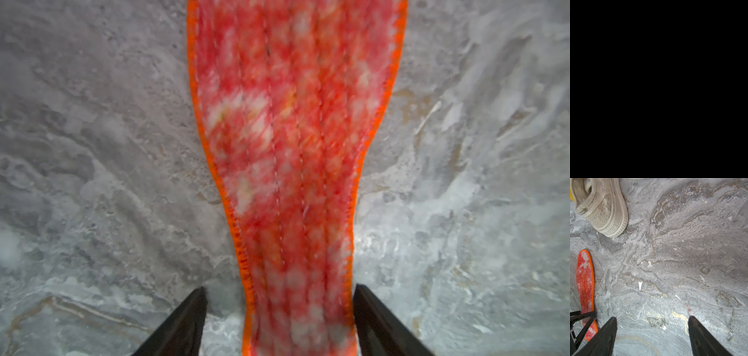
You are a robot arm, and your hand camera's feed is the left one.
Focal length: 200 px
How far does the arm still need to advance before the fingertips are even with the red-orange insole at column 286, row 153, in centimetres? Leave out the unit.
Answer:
1.1
